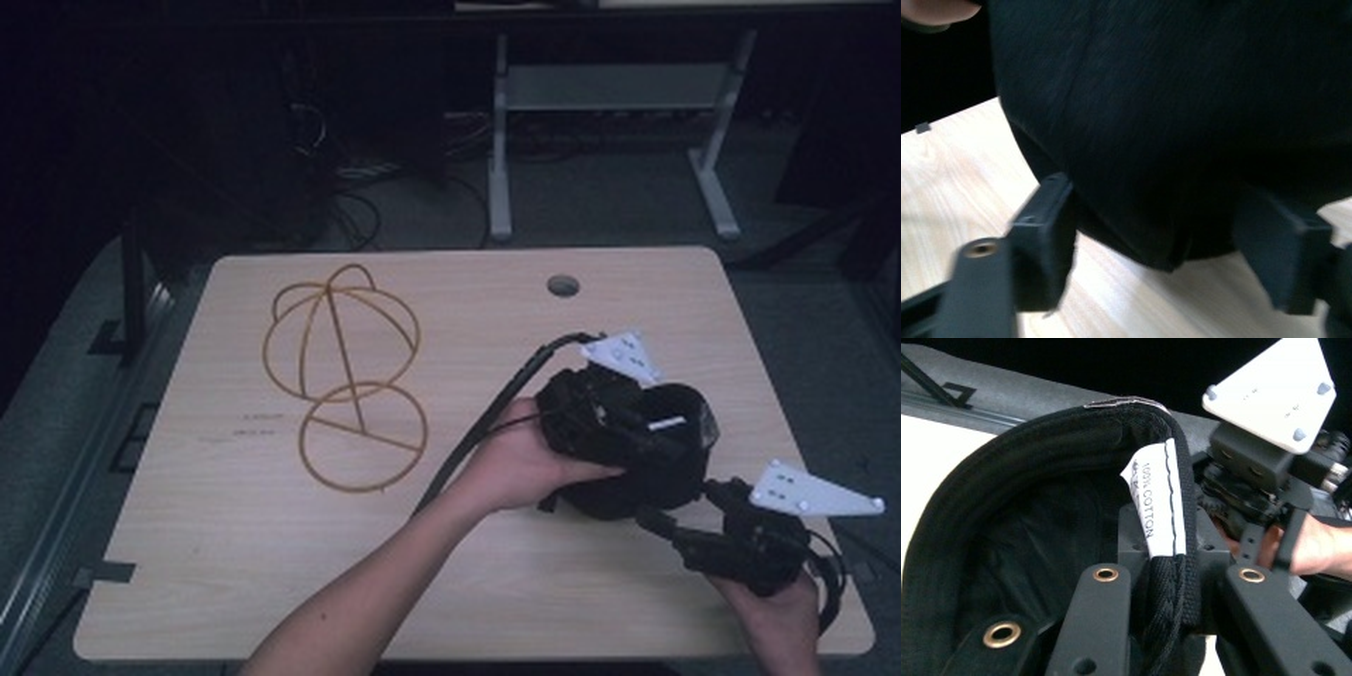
the point at <1310, 441> distance from lens - 14.8 centimetres
the point at <954, 390> ↔ the point at <940, 384> distance - 6.1 centimetres
3D dist the point at <946, 369> to the point at <1310, 441> - 147.6 centimetres
distance from camera to the point at <940, 384> - 119.9 centimetres
distance from camera to the point at <946, 369> - 125.3 centimetres
camera distance the point at <954, 390> minus the point at <1220, 401> - 103.4 centimetres
lens-to-point at <1258, 438> distance - 16.9 centimetres
